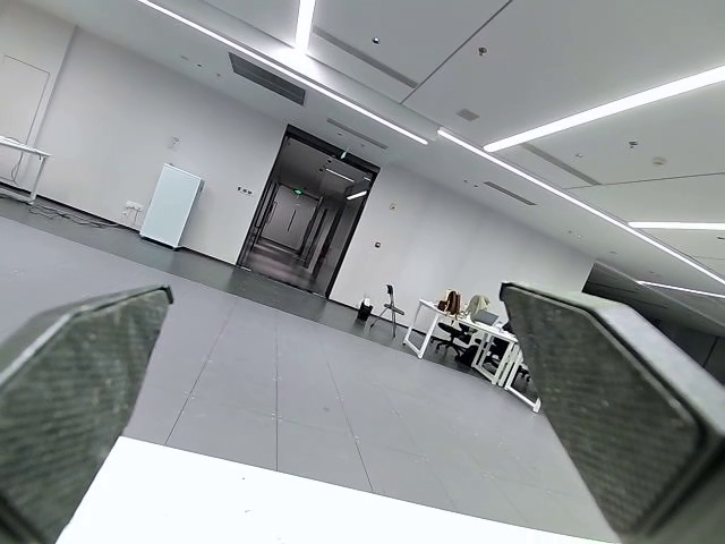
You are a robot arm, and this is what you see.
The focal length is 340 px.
<question>Tell which is farther away: the spot at pixel (138,368) or the spot at pixel (658,363).</question>
<answer>the spot at pixel (138,368)</answer>
<question>Tell me how far it is between the spot at pixel (554,329) and the spot at pixel (578,342).</question>
<answer>7 mm</answer>
<question>Quick one: depth of the spot at pixel (87,328)?</question>
<answer>62 mm</answer>
<question>Under 200 mm from the camera, the spot at pixel (554,329)?</question>
<answer>yes</answer>
<question>More than 100 mm between the camera and the spot at pixel (578,342)?</question>
<answer>no</answer>
<question>is the spot at pixel (595,300) closer than 130 mm to the camera</question>
<answer>yes</answer>
<question>From the camera, how far is the spot at pixel (325,500)?</question>
<answer>447 mm</answer>
